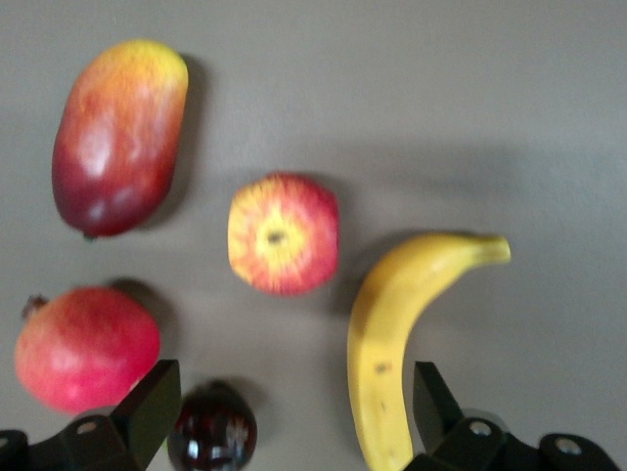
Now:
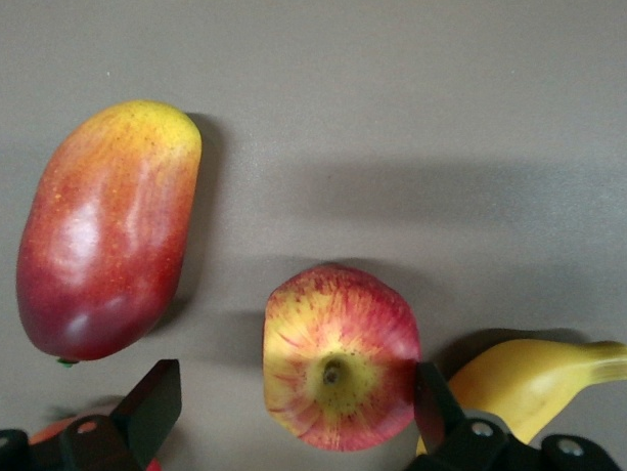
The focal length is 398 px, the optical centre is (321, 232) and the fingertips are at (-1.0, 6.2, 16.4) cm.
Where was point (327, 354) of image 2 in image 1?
[271, 221]
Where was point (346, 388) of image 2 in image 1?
[284, 247]
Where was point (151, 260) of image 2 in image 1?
[151, 161]
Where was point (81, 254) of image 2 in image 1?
[100, 152]
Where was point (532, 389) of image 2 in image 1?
[427, 265]
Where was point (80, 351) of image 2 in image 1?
[99, 227]
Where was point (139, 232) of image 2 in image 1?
[142, 139]
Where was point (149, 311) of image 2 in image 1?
[150, 200]
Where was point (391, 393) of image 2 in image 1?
[314, 251]
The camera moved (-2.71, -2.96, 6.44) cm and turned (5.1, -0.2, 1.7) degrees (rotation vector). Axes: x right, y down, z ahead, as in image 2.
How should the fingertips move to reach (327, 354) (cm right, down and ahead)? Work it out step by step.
Match in image 1: (271, 221)
Lens distortion: small
With the camera's turn undone = (271, 221) rotated by (-5.1, 0.2, -1.7) degrees = (273, 258)
Shift in y = 258 - 354 = -96 px
Pixels from centre = 258 - 232 = 26 px
Depth = (focal length × move down - pixels from centre × move ahead) / shift = (398 × (-2.96) - 26 × 6.44) / (-96) = (-1178.08 - 167.44) / (-96) = -1345.52 / (-96) = 14.0 cm
Right of the camera = (x - centre x) × depth / focal length = (327 - 321) × 14.0 / 398 = 0.2 cm
Down from the camera = (y - centre y) × depth / focal length = (354 - 232) × 14.0 / 398 = 4.3 cm
Offset = (right, down, depth) - fingertips = (0.2, 4.3, 14.0) - (-1.0, 6.2, 16.4) = (1.2, -1.9, -2.4) cm
Would the fingertips close on that exact spot? no
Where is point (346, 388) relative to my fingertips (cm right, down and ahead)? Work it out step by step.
Match in image 1: (284, 247)
Lens distortion: small
With the camera's turn undone = (284, 247) rotated by (-5.1, 0.2, -1.7) degrees = (286, 284)
Shift in y = 284 - 388 = -104 px
Pixels from centre = 284 - 232 = 52 px
Depth = (focal length × move down - pixels from centre × move ahead) / shift = (398 × (-2.96) - 52 × 6.44) / (-104) = (-1178.08 - 334.88) / (-104) = -1512.96 / (-104) = 14.5 cm
Right of the camera = (x - centre x) × depth / focal length = (346 - 321) × 14.5 / 398 = 0.9 cm
Down from the camera = (y - centre y) × depth / focal length = (388 - 232) × 14.5 / 398 = 5.7 cm
Offset = (right, down, depth) - fingertips = (0.9, 5.7, 14.5) - (-1.0, 6.2, 16.4) = (1.9, -0.5, -1.9) cm
Would the fingertips close on that exact spot? yes
